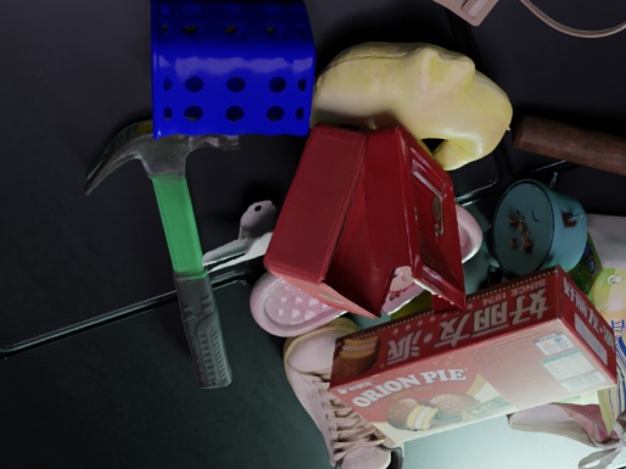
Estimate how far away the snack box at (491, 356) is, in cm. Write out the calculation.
Edge pixels: (330, 392), (604, 317)
Real size parallel to the image plane ≈ 25.2 cm
Apparent size = √((604 − 330)² + (392 − 317)²) = 284 px
Focal length ≈ 1120 px
Distance from the camera = focal length × real size / apparent size = 1120 × 25.2 / 284 = 99.4 cm
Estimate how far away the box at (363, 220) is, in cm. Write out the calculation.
Edge pixels: (264, 255), (461, 255)
Real size parallel to the image plane ≈ 15.6 cm
Apparent size = 461 − 264 = 197 px
Distance from the camera = focal length × real size / apparent size = 1120 × 15.6 / 197 = 88.7 cm
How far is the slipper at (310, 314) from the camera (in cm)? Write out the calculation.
Edge pixels: (252, 318), (483, 237)
Real size parallel to the image plane ≈ 21.9 cm
Apparent size = √((483 − 252)² + (318 − 237)²) = 245 px
Distance from the camera = focal length × real size / apparent size = 1120 × 21.9 / 245 = 100.1 cm
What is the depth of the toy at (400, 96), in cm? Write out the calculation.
Edge pixels: (324, 69), (506, 133)
Real size parallel to the image plane ≈ 15.2 cm
Apparent size = √((506 − 324)² + (133 − 69)²) = 193 px
Distance from the camera = focal length × real size / apparent size = 1120 × 15.2 / 193 = 88.2 cm
